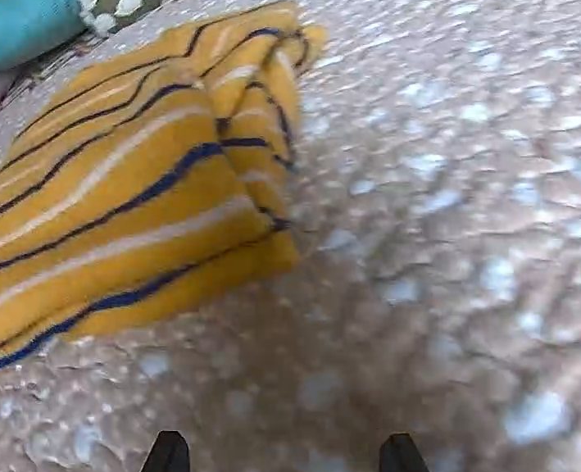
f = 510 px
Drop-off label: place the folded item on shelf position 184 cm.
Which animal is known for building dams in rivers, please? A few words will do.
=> The beaver
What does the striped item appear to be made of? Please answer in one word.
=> Fabric
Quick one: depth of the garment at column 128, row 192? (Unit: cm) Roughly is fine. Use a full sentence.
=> As far as I can tell, the garment at column 128, row 192 is 20 cm from the camera.
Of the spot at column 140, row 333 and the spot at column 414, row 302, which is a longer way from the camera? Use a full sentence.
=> Comparing how far the spot at column 140, row 333 and the spot at column 414, row 302 are from the camera, the farther is the spot at column 140, row 333.
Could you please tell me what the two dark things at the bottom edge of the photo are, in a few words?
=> The gripper's finger tips
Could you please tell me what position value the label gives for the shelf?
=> The label gives a shelf position of 184 cm.
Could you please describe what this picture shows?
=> A folded yellow cloth item with navy and white stripes lies on a textured beige and white surface, with a teal object in the top left corner and two dark gripper tips at the bottom edge.
